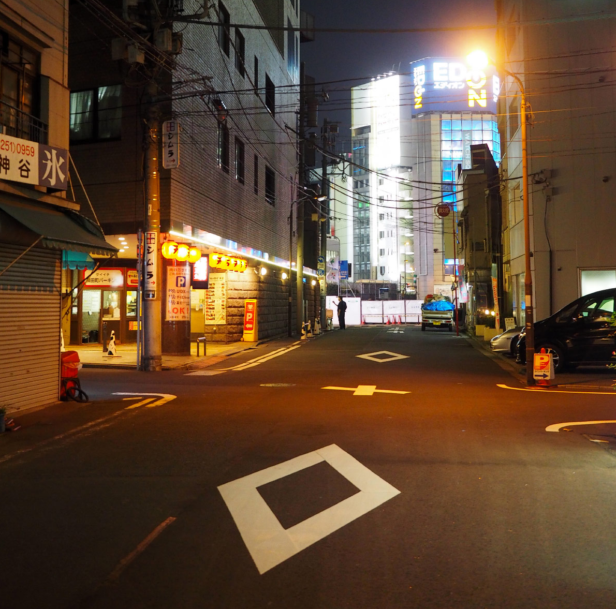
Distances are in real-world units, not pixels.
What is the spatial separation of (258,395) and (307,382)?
2.39 metres

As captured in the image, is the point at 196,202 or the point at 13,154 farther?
the point at 196,202

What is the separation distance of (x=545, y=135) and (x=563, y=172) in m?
1.66

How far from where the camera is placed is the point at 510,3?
26.6 meters

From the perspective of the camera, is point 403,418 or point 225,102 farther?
point 225,102

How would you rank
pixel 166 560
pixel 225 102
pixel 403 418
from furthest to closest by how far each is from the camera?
pixel 225 102
pixel 403 418
pixel 166 560

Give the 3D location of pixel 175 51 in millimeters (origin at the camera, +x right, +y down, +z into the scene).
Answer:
(-3732, -7141, 17169)

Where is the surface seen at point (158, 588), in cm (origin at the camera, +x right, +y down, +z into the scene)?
(-101, 190, 409)

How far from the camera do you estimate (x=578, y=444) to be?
8389 millimetres

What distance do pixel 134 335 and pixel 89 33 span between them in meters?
11.6

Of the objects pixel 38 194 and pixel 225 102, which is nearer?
pixel 38 194

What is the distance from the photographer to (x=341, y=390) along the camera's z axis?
1358 cm

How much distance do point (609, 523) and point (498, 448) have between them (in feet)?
9.24

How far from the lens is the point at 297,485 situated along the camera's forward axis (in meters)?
6.51

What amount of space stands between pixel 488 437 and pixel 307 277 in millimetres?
34818

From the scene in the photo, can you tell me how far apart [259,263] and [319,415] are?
20.1m

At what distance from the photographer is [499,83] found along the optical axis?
34.5 metres

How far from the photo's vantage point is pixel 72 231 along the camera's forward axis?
11190 mm

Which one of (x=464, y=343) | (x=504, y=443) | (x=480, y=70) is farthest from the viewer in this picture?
(x=464, y=343)

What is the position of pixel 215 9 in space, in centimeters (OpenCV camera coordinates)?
(-359, -1148, 2363)

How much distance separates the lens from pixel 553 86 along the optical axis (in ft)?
78.2

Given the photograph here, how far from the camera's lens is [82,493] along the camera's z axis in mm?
6238

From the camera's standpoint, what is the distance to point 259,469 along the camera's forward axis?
7.11 m
